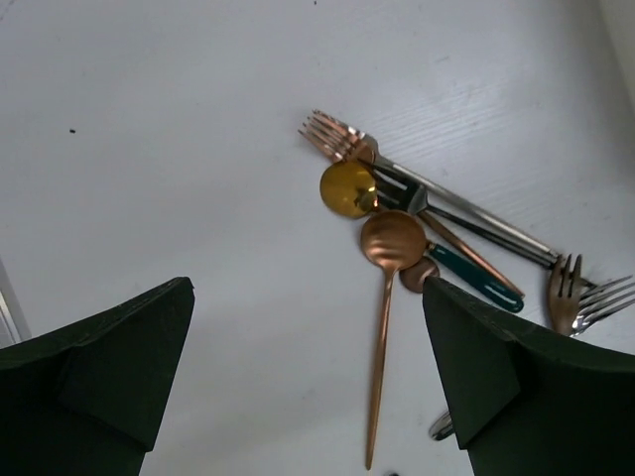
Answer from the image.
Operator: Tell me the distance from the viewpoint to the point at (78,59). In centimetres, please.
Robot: about 31.1 cm
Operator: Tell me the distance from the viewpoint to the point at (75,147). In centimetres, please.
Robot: about 31.5 cm
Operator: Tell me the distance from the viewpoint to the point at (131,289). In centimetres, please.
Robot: about 31.8 cm
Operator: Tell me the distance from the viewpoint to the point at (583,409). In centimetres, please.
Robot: about 5.9 cm
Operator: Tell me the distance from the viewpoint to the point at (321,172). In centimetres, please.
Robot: about 30.7 cm
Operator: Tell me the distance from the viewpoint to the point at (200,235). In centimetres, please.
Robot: about 31.3 cm
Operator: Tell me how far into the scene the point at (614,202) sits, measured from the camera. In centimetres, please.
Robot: about 29.8 cm
